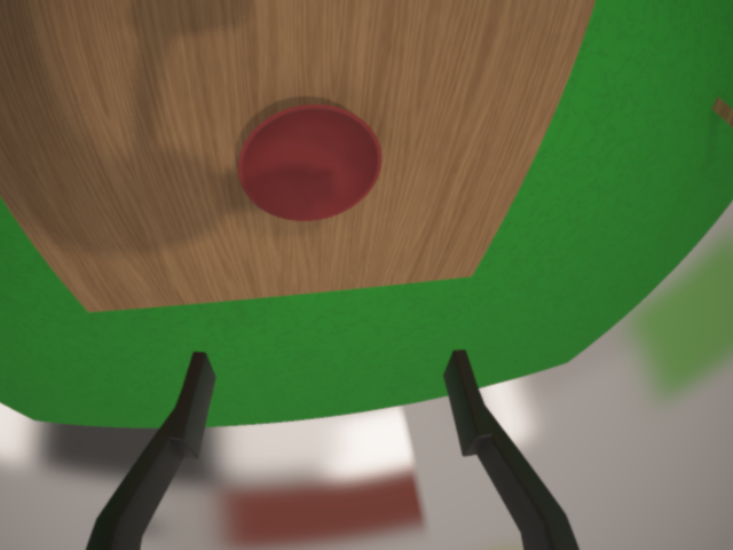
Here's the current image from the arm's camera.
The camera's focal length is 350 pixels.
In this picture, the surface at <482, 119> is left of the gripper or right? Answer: Right.
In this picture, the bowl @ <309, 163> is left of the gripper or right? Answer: Left.
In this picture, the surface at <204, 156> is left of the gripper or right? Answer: Left.
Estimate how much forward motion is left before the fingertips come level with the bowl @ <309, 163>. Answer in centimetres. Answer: Approx. 18.3 cm.
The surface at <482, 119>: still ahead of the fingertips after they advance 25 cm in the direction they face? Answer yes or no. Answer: no
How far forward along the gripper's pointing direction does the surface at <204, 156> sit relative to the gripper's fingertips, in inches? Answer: About 6.7 in.
